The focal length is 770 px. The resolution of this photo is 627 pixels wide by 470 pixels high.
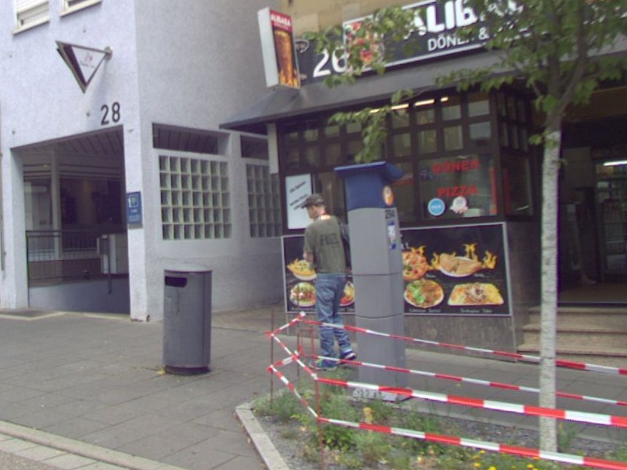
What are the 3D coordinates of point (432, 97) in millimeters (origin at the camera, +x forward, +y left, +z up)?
(8681, -1230, 1443)

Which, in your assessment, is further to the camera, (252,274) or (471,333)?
(252,274)

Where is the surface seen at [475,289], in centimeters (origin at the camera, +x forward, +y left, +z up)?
(850, -160, -53)

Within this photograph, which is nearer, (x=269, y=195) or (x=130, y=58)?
(x=130, y=58)

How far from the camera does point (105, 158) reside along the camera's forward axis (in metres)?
16.7

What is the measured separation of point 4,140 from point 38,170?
297 centimetres

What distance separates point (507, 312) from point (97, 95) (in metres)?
6.54

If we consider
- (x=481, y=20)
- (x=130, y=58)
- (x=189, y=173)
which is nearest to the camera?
(x=481, y=20)

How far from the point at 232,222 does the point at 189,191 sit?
1.19 meters

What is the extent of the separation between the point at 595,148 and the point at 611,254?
5.20ft

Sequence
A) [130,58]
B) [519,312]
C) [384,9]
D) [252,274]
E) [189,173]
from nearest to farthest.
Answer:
1. [384,9]
2. [519,312]
3. [130,58]
4. [189,173]
5. [252,274]

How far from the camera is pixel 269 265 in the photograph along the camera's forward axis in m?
13.5

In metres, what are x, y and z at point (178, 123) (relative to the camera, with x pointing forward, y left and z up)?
(11.60, 2.06, 1.66)

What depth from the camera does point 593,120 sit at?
41.8ft

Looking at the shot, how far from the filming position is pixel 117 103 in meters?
11.0

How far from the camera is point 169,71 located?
11521 millimetres

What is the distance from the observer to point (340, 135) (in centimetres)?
1046

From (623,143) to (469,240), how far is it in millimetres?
4840

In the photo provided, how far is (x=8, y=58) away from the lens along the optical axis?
12404 millimetres

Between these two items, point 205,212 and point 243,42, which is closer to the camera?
point 205,212

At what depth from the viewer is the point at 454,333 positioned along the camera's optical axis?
28.1 ft

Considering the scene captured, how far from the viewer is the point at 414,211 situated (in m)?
11.0

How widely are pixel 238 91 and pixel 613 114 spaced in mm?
5702
